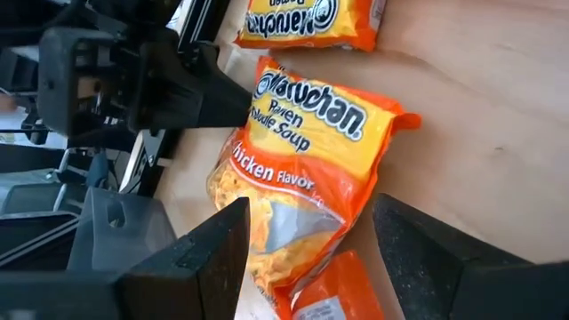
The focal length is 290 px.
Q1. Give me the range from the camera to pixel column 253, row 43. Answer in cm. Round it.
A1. about 23 centimetres

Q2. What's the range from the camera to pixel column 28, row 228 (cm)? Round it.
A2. about 231 centimetres

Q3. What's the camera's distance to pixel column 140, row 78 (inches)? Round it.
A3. about 7 inches

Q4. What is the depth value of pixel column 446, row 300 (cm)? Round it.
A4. about 7 centimetres

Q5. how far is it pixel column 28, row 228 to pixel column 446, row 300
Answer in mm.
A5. about 3117 millimetres

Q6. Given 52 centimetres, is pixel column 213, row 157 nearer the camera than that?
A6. yes

